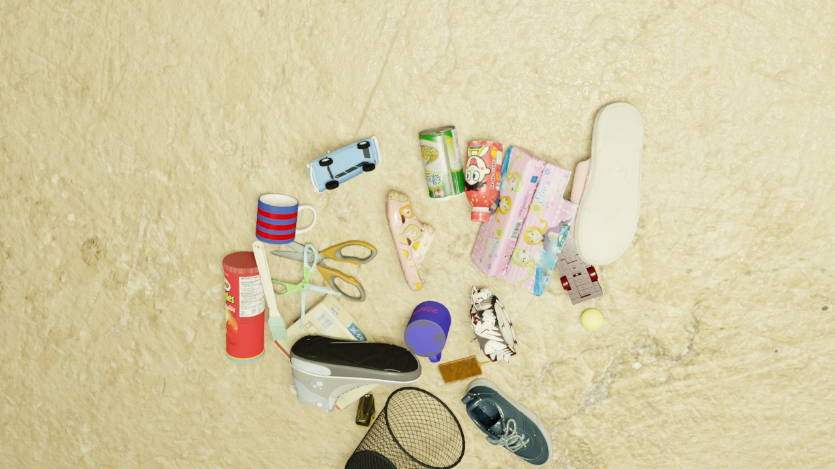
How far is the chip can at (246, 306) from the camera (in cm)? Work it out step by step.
Edges: (242, 251), (247, 361)
Physical size across the line of sight ≈ 22.5 cm
Size in pixels = √((247 − 242)² + (361 − 251)²) = 110 px
Focal length ≈ 600 px
Depth = focal length × physical size ÷ size in pixels = 600 × 22.5 ÷ 110 = 122.7 cm
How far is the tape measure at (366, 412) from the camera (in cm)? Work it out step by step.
Edges: (369, 393), (363, 427)
Physical size across the line of sight ≈ 7.3 cm
Size in pixels = √((369 − 363)² + (427 − 393)²) = 35 px
Depth = focal length × physical size ÷ size in pixels = 600 × 7.3 ÷ 35 = 125.1 cm
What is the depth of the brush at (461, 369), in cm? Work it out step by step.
Edges: (440, 374), (492, 361)
Physical size across the line of sight ≈ 10.6 cm
Size in pixels = √((492 − 440)² + (374 − 361)²) = 54 px
Depth = focal length × physical size ÷ size in pixels = 600 × 10.6 ÷ 54 = 117.8 cm
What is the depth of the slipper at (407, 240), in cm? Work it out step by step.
Edges: (391, 190), (422, 287)
Physical size across the line of sight ≈ 18.8 cm
Size in pixels = √((422 − 391)² + (287 − 190)²) = 102 px
Depth = focal length × physical size ÷ size in pixels = 600 × 18.8 ÷ 102 = 110.6 cm
